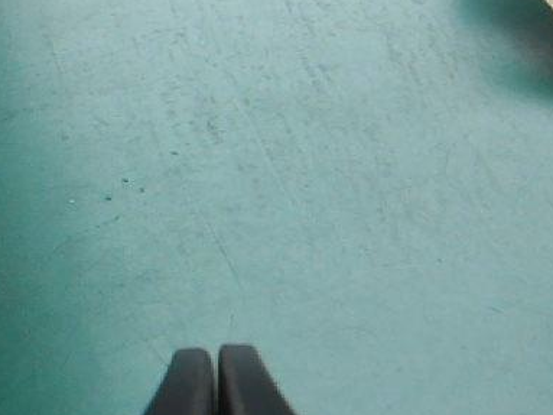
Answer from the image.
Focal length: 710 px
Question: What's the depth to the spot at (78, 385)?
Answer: Roughly 28 centimeters from the viewpoint.

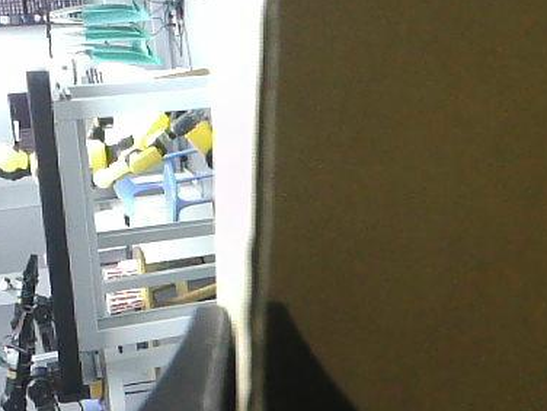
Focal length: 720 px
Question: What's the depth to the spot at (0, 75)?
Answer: Roughly 487 centimeters from the viewpoint.

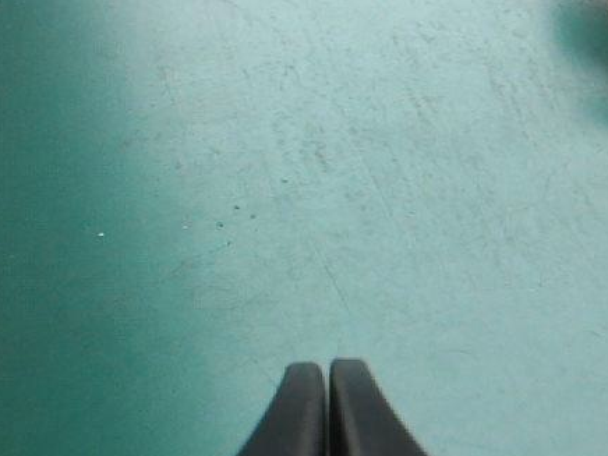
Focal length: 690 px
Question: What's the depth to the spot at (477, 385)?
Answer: Roughly 29 centimeters from the viewpoint.

